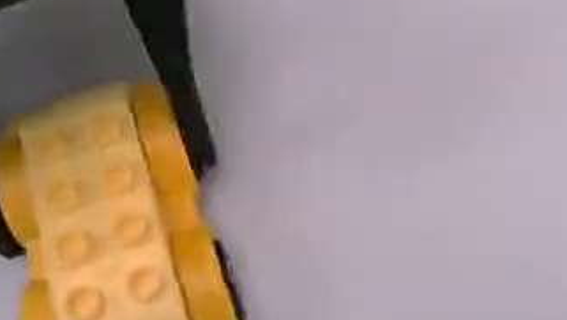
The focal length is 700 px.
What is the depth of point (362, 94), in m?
0.26
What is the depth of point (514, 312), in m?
0.23
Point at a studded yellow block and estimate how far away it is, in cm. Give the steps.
Position in the image: (129, 315)
Opposite edges: (30, 271), (202, 219)
Span in the image = sqrt((202 - 30)^2 + (271 - 219)^2) = 180 px
True span ≈ 4.9 cm
Distance from the camera = focal length * true span / span in the image = 700 * 4.9 / 180 = 19.1 cm
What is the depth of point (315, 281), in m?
0.23
